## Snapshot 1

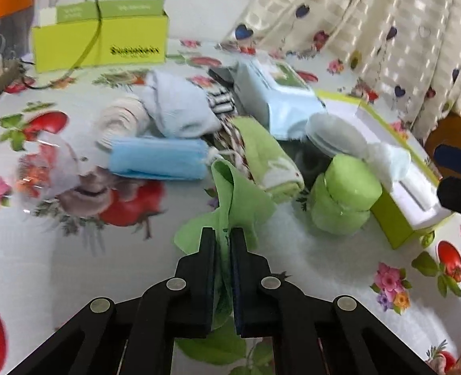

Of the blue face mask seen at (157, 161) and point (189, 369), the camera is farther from the blue face mask seen at (157, 161).
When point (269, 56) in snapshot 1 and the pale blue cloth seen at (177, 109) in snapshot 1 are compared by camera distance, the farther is point (269, 56) in snapshot 1.
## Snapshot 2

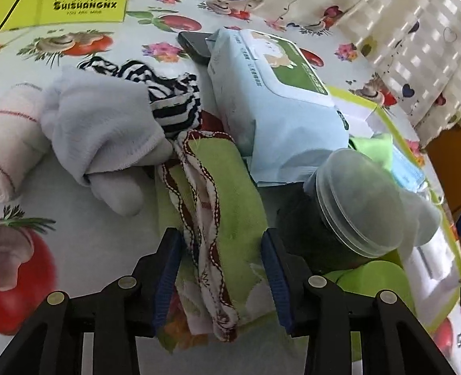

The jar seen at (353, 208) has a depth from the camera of 12cm.
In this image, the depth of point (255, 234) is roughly 11cm.
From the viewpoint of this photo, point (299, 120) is 15cm away.
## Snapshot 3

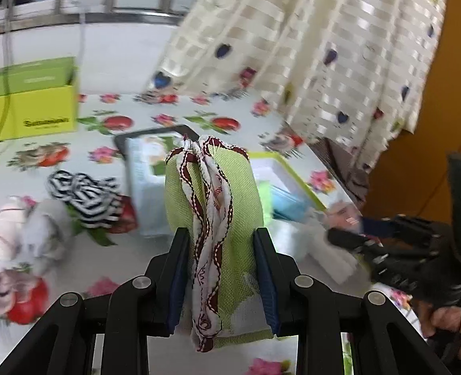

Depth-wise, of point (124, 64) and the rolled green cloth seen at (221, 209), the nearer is the rolled green cloth seen at (221, 209).
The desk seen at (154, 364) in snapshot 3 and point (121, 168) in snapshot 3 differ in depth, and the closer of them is the desk seen at (154, 364) in snapshot 3.
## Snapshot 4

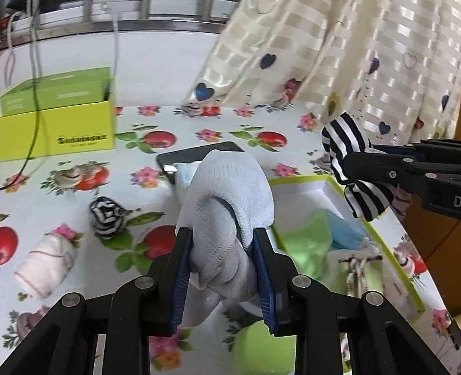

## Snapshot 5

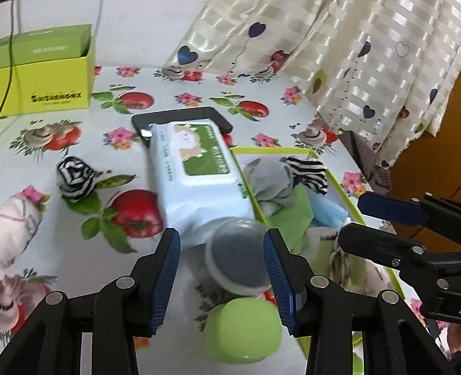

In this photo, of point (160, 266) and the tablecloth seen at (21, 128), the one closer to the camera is point (160, 266).
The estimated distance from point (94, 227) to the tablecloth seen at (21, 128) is 24cm.
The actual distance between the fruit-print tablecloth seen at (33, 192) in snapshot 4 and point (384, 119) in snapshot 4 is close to 97cm.
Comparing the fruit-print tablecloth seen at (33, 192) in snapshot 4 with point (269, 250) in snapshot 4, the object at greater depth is the fruit-print tablecloth seen at (33, 192) in snapshot 4.
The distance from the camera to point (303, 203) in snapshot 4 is 39cm.
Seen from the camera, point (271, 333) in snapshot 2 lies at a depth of 12cm.
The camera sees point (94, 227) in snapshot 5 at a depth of 23cm.
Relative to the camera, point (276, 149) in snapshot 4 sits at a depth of 51cm.
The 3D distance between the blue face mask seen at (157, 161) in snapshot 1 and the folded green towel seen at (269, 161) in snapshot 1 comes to 10cm.
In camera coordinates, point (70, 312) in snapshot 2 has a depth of 6cm.
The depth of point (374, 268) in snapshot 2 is 10cm.
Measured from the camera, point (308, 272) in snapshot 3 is 29cm away.
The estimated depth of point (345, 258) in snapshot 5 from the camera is 20cm.
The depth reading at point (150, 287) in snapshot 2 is 8cm.
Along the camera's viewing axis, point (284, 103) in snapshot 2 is 15cm out.
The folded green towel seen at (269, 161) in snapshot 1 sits 21cm from the camera.
